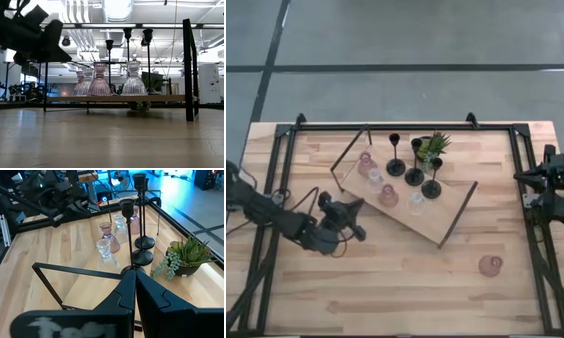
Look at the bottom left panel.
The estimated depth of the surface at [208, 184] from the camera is 3.125 metres.
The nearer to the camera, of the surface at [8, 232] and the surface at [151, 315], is the surface at [151, 315].
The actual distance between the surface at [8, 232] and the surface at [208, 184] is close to 3.785 metres.
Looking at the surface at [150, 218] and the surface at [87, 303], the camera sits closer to the surface at [87, 303].
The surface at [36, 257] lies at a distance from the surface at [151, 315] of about 0.634 metres.
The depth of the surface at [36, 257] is 0.620 metres.
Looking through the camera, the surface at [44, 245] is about 0.686 metres away.
